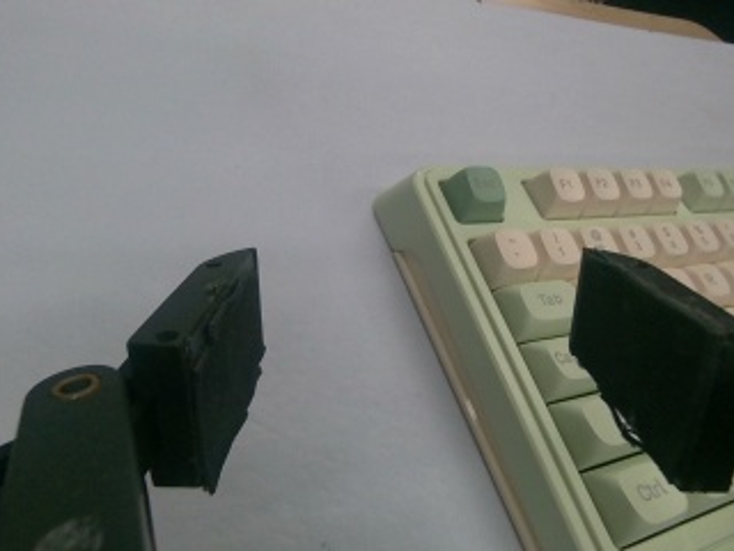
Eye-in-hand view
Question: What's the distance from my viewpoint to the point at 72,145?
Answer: 18.1 centimeters

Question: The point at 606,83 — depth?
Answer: 35.9 centimeters

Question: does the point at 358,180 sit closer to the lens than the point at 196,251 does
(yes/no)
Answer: No

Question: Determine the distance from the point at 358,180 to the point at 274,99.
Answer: 6.1 centimeters

